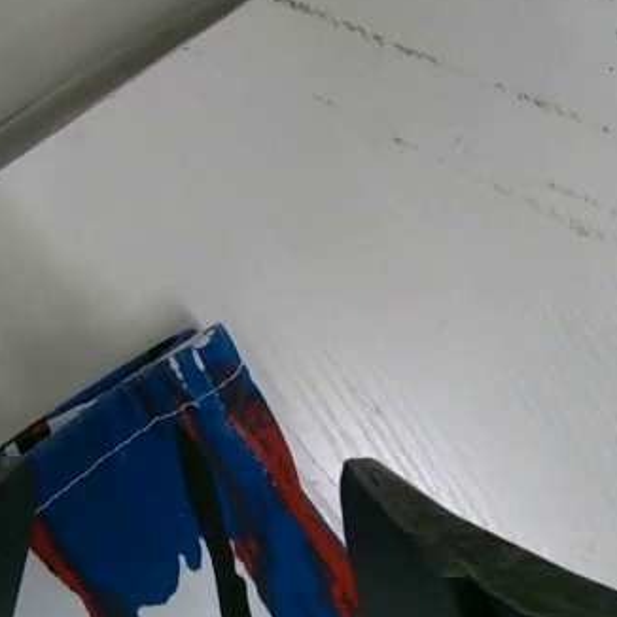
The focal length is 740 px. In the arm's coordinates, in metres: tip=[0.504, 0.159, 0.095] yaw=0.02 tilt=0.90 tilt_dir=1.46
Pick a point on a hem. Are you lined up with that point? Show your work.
Hem: at (139, 407)
Spot straight below the gripper: (156, 447)
Error right in the image ≈ -0.005 m
Error up in the image ≈ 0.011 m
Image right, in the arm's axes = (cos(yaw), sin(yaw)) = (cos(0.02), sin(0.02)) = (1.000, 0.020)
Image up, in the arm's axes = (-sin(yaw), cos(yaw)) = (-0.020, 1.000)
Move = error right · image right + error up · image up = -0.005 · (1.000, 0.020) + 0.011 · (-0.020, 1.000) = (-0.005, 0.011) m
Goal = tip + move = (0.504, 0.159) + (-0.005, 0.011) = (0.499, 0.170) m
Distance to move = √((-0.005)² + 0.011²) = 0.012 m
Lined up (within 0.02 m)? 0.012 < 0.02, so yes
